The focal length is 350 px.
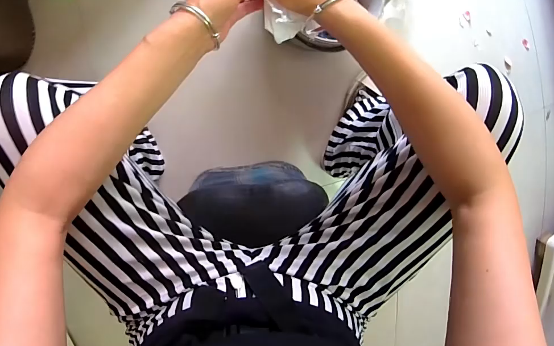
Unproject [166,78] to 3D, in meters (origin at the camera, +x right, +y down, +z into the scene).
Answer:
(-0.095, -0.083, 0.287)

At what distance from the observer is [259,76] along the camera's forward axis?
2.302 ft

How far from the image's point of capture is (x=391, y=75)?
0.288 metres

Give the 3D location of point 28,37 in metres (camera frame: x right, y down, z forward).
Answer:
(-0.540, -0.296, 0.584)

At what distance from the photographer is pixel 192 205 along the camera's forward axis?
0.540 meters

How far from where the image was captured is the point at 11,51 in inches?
20.89

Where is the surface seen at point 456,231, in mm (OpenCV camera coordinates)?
(170, 58, 292)

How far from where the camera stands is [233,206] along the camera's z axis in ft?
1.749

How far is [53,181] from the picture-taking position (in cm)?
23.1

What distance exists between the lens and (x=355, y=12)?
285 millimetres

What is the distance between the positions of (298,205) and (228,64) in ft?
1.100

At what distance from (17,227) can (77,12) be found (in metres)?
0.606

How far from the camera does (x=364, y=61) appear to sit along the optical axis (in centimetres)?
30.4

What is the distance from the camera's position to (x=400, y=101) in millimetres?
301
